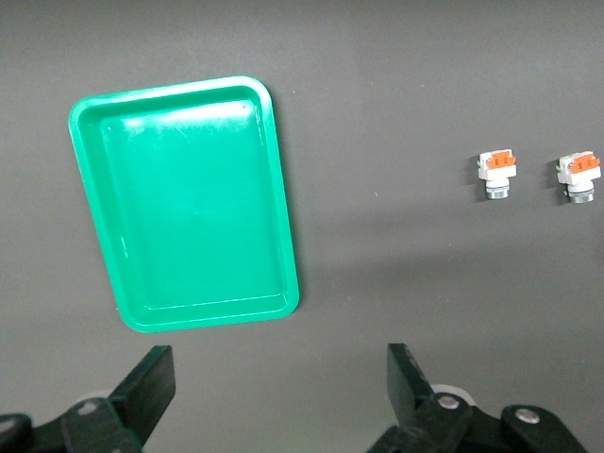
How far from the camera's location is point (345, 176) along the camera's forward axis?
506 mm

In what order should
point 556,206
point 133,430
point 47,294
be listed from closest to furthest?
point 133,430 → point 556,206 → point 47,294

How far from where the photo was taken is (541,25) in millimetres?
457

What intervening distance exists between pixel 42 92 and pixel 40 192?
0.449 feet

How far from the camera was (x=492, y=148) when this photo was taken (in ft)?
1.622

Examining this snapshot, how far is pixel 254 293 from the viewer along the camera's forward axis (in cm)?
54.8

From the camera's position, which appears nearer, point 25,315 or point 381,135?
point 381,135

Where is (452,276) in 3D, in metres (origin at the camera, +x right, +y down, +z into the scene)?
(0.219, 0.069, 0.540)

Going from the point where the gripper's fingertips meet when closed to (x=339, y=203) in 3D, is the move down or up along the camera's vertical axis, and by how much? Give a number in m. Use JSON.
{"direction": "up", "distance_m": 0.100}

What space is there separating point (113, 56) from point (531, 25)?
53.6cm

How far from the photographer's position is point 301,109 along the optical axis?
48.6 cm

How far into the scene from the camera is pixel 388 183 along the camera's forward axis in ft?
1.666

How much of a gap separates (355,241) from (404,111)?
7.41 inches

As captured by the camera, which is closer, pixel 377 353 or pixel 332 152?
pixel 332 152

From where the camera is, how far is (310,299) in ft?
1.810

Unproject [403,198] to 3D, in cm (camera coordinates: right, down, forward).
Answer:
(13.8, -4.5, 51.2)

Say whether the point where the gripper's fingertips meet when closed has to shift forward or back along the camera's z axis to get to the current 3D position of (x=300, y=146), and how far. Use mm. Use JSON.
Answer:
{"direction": "forward", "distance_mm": 333}

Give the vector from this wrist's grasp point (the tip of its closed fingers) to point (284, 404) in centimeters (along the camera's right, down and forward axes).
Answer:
(-2.3, 22.3, 43.4)

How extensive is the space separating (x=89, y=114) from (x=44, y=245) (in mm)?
213

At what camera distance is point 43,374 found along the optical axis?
590 millimetres

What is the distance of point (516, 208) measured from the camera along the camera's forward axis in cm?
51.4

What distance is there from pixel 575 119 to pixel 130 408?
59.2 centimetres

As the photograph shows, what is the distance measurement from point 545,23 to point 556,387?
1.769 ft

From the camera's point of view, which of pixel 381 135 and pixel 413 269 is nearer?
pixel 381 135

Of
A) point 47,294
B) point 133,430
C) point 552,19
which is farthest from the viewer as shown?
point 47,294

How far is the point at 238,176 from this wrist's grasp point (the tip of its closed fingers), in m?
0.378

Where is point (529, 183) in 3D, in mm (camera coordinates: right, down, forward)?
(313, -65, 505)
